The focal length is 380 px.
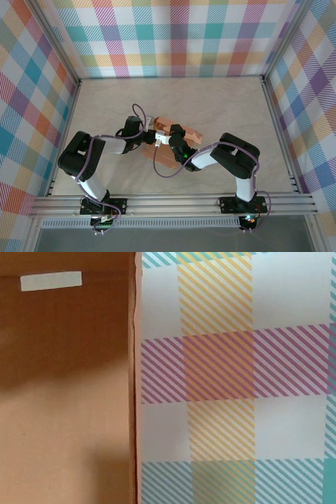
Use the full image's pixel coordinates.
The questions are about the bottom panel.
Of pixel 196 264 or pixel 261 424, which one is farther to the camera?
pixel 261 424

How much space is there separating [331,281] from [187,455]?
0.913 ft

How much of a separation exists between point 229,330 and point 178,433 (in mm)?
154

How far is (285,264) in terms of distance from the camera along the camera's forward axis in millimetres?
475

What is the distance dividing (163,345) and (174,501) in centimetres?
23.0

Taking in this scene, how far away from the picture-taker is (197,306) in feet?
1.617

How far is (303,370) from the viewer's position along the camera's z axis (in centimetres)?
49.7

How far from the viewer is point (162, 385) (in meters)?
0.517

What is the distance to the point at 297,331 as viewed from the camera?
1.602 ft

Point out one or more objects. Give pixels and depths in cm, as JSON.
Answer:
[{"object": "plaid backdrop", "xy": [287, 377], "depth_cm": 50.1}]

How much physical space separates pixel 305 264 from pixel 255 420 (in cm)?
19.6

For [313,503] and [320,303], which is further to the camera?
[313,503]

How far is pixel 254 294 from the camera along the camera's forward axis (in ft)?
1.588

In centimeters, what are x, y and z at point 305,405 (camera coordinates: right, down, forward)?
(17.4, 3.6, 50.6)

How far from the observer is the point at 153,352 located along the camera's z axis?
1.663 ft

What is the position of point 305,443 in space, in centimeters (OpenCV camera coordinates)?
(18.0, 8.7, 51.6)

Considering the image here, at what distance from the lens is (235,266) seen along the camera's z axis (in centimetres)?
48.0
